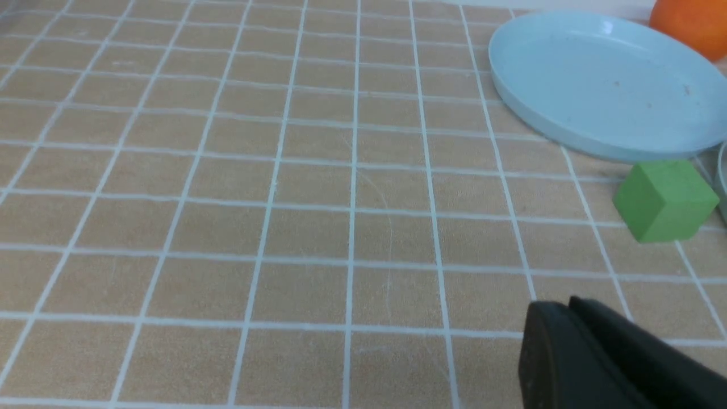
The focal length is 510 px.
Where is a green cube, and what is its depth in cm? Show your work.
Location: (663, 199)
Opposite edges: (634, 165), (692, 236)
Span in the image = sqrt((692 - 634)**2 + (236 - 165)**2) = 92 px
Real span ~ 5.3 cm
Depth = focal length * real span / span in the image = 510 * 5.3 / 92 = 29.4 cm
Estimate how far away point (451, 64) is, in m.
0.402
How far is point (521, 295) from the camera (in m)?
0.254
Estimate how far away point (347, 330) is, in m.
0.228
